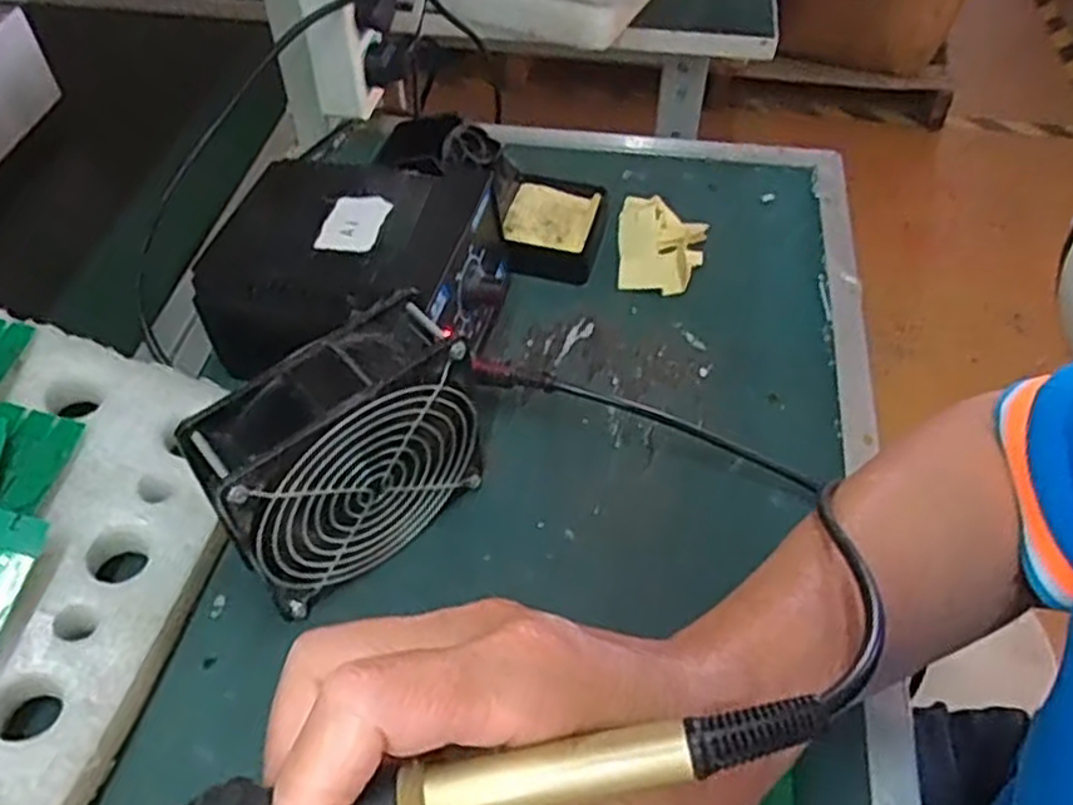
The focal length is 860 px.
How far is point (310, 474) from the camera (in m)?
0.367
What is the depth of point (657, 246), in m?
0.548
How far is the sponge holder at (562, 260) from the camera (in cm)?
56.2
